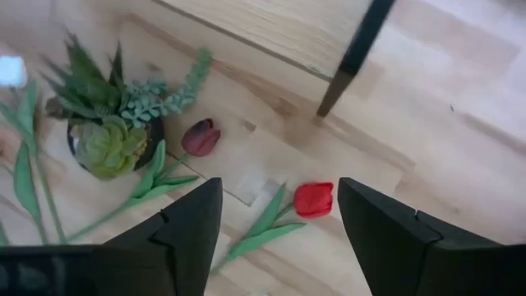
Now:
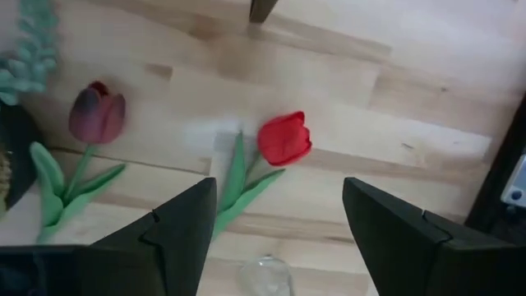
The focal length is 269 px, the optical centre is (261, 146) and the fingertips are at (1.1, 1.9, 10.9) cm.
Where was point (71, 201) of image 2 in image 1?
[156, 186]
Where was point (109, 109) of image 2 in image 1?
[210, 137]
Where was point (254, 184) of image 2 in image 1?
[279, 226]
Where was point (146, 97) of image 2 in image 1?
[233, 139]
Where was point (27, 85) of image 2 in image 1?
[175, 108]
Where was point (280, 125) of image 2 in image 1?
[314, 187]
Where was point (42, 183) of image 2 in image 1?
[150, 166]
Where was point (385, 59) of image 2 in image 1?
[408, 170]
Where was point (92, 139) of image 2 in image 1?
[192, 151]
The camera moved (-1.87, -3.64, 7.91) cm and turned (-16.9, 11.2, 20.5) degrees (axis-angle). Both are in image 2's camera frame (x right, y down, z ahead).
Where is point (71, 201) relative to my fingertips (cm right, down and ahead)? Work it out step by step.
Same point in image 1: (156, 186)
Lens distortion: small
With the camera's turn undone = (156, 186) rotated by (16.9, -11.2, -20.5) degrees = (102, 154)
Parallax in y = 154 - 201 = -47 px
Pixels from centre = 154 - 146 = 8 px
Depth = (focal length * move down - pixels from centre * move ahead) / parallax = (269 * (-3.64) - 8 * 7.91) / (-47) = (-979.16 - 63.28) / (-47) = -1042.44 / (-47) = 22.2 cm
Right of the camera ~ -16.0 cm
Down from the camera ~ 4.5 cm
Offset = (right, down, depth) - fingertips = (-16.0, 4.5, 22.2) - (1.1, 1.9, 10.9) = (-17.1, 2.6, 11.3) cm
Would the fingertips close on that exact spot? no
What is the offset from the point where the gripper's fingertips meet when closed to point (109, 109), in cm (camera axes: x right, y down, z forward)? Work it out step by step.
Same point in image 1: (210, 137)
Lens distortion: small
With the camera's turn undone = (210, 137) rotated by (16.9, -11.2, -20.5) degrees = (135, 84)
Parallax in x = 135 - 109 = 26 px
Pixels from centre = 135 - 261 = -126 px
Depth = (focal length * move right - pixels from centre * move ahead) / parallax = (269 * (-1.87) - (-126) * 7.91) / 26 = (-503.03 - (-996.66)) / 26 = 493.63 / 26 = 19.0 cm
Right of the camera = (x - centre x) * depth / focal length = (109 - 261) * 19.0 / 269 = -10.7 cm
Down from the camera = (y - centre y) * depth / focal length = (109 - 146) * 19.0 / 269 = -2.6 cm
Offset = (right, down, depth) - fingertips = (-10.7, -2.6, 19.0) - (1.1, 1.9, 10.9) = (-11.8, -4.5, 8.1) cm
Would the fingertips close on that exact spot? no
